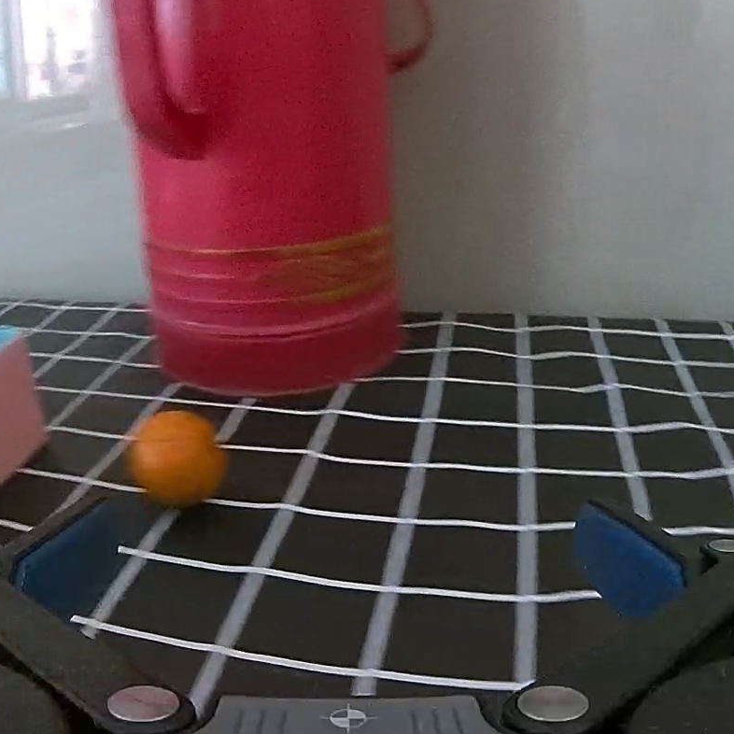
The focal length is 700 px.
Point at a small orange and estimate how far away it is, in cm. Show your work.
Location: (175, 458)
Edge pixels: (156, 412), (193, 506)
Size in pixels = √((193 - 156)² + (506 - 412)²) = 101 px
True size ≈ 3.9 cm
Depth = focal length · true size / size in pixels = 700 · 3.9 / 101 = 27.0 cm
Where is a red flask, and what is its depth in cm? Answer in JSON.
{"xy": [266, 81], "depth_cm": 30.5}
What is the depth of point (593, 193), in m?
0.427
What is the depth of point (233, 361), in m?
0.353
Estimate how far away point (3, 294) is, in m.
0.553
